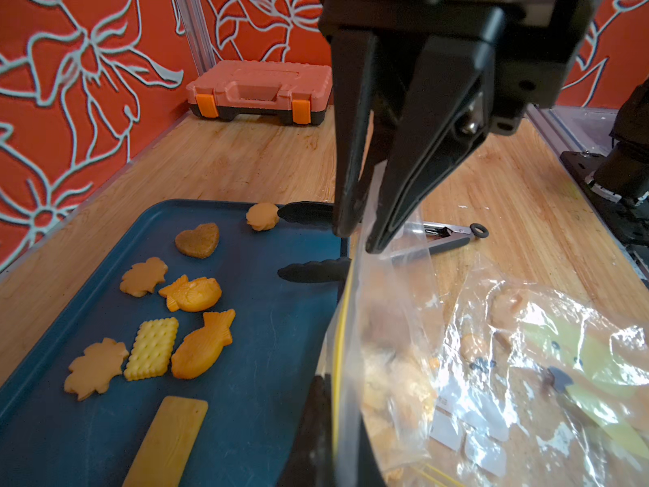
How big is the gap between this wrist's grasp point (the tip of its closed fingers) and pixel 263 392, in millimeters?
156

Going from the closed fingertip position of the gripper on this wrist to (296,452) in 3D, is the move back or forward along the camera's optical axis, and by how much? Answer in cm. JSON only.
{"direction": "back", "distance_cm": 3.0}

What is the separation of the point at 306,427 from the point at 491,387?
0.737ft

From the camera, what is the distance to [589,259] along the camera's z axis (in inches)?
12.32

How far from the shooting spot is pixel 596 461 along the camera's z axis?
190 mm

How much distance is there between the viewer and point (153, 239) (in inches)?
13.71

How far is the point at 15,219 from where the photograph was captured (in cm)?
35.6

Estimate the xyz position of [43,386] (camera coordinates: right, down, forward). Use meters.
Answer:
(-0.233, 0.111, 0.240)

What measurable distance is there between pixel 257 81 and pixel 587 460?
665 millimetres

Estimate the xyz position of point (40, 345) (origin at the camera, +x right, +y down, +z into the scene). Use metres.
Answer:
(-0.253, 0.085, 0.258)

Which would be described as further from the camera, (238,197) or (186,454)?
(238,197)

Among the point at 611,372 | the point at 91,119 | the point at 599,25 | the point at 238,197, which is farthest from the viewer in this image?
the point at 599,25

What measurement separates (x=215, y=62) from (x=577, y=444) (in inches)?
33.94

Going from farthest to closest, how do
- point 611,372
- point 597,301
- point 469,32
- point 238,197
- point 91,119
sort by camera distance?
point 91,119 > point 238,197 > point 597,301 > point 611,372 > point 469,32

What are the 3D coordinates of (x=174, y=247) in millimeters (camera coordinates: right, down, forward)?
(-180, 4, 338)

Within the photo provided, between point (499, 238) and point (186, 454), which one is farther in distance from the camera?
point (499, 238)

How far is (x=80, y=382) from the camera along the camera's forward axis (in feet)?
0.769

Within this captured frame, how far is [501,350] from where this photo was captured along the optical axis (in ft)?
0.814

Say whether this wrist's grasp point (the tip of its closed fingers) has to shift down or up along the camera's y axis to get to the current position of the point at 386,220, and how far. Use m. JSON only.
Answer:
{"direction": "up", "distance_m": 0.057}

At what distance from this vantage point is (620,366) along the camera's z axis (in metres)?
0.234

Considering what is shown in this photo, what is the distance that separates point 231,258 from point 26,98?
0.323m

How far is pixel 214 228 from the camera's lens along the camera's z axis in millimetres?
341

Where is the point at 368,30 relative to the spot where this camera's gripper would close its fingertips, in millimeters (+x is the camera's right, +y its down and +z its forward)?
(15, -133, 16)

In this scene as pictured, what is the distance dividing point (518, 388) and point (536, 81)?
0.745 ft

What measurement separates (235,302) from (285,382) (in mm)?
93

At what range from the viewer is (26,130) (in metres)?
0.355
